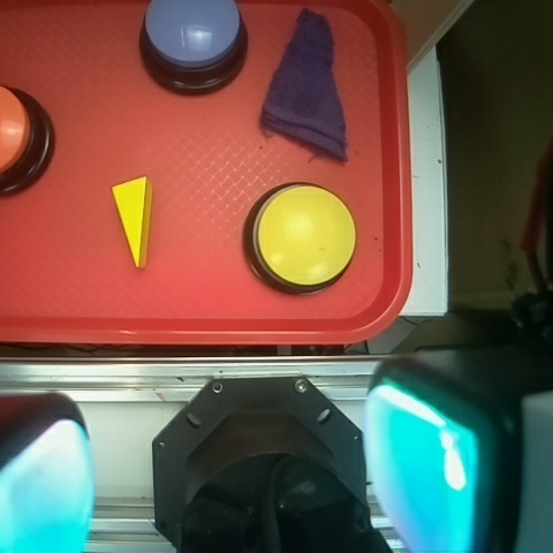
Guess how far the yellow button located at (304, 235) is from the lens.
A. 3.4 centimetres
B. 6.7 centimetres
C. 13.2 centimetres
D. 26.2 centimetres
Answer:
D
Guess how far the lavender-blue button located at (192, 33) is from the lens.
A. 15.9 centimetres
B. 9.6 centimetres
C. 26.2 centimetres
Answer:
C
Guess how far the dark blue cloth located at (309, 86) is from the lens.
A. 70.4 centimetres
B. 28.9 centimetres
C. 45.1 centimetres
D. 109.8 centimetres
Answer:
B
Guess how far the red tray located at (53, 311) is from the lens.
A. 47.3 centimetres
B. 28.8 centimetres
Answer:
B
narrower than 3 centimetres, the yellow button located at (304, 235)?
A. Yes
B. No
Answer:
B
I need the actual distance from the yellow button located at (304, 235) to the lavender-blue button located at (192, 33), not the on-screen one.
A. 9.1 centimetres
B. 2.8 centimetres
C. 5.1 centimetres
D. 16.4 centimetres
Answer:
D
